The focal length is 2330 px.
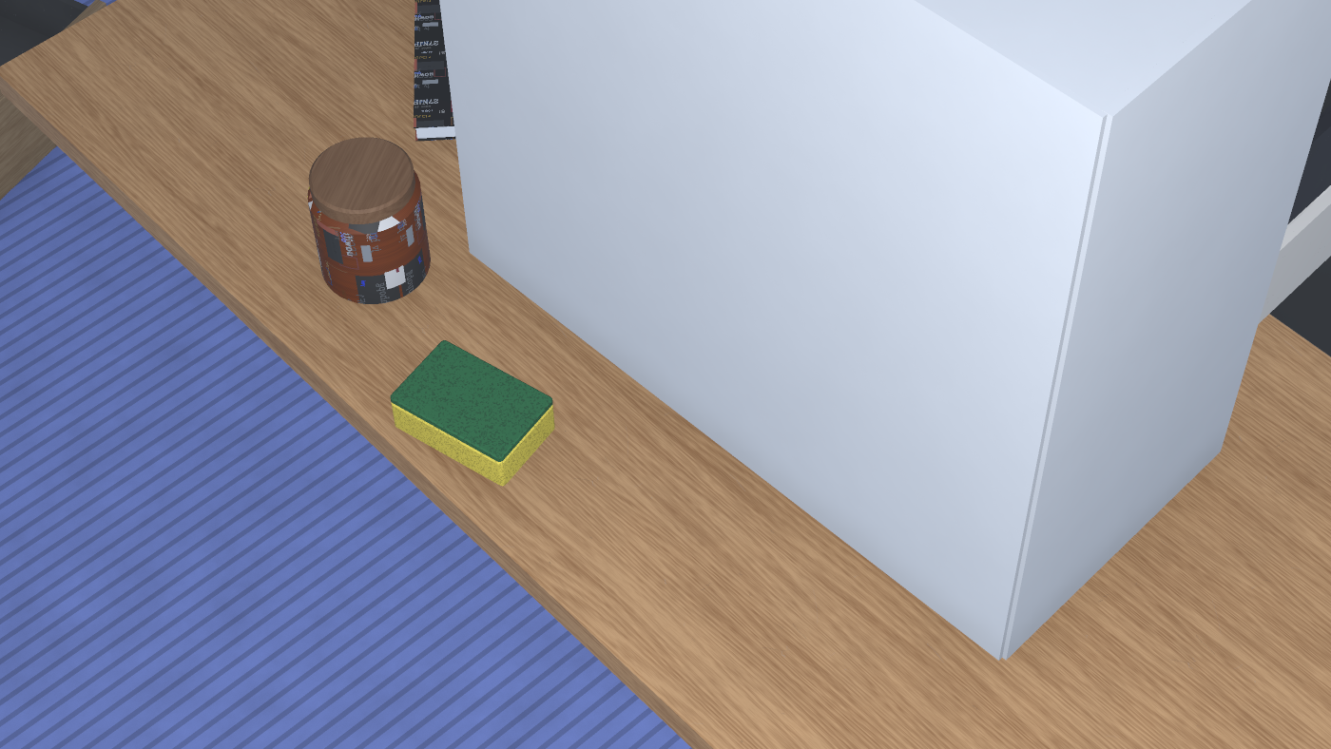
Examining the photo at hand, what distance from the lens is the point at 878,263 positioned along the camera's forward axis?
4.427ft

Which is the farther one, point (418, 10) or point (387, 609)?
point (387, 609)

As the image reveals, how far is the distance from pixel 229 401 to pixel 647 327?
38.88 inches

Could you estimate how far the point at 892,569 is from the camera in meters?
1.558

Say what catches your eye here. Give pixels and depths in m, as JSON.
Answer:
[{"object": "sponge", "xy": [472, 412], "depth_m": 1.612}]

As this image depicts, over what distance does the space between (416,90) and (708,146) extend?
1.595ft

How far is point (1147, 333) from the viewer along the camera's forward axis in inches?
53.41

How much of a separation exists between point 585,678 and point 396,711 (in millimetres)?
184

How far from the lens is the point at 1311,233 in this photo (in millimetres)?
1533

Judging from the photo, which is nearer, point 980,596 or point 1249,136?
point 1249,136

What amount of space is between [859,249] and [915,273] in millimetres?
43

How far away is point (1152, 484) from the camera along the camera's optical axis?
154.7cm

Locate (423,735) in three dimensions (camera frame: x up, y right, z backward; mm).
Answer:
(-346, -232, -2233)

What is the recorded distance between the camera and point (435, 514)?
2391 mm

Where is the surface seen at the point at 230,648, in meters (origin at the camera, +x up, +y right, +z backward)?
(-0.270, -0.428, -2.295)

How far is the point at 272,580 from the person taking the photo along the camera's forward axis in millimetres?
2344

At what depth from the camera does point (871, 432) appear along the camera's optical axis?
1.471 meters
